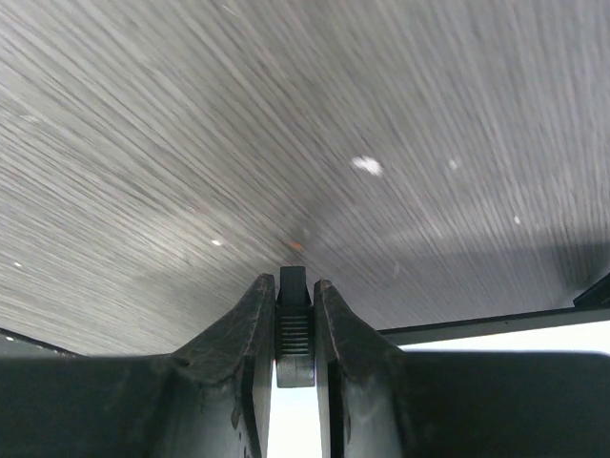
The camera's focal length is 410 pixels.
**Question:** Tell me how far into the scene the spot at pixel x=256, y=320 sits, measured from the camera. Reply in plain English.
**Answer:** It's 9.8 centimeters away.

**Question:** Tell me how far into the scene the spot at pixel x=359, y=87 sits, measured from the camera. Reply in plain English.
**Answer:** It's 10.6 centimeters away.

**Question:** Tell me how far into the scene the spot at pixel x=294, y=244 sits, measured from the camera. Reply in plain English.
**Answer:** It's 15.8 centimeters away.

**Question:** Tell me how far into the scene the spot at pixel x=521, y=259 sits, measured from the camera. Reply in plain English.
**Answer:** It's 17.7 centimeters away.

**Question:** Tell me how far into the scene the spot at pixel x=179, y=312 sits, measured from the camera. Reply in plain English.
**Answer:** It's 19.5 centimeters away.

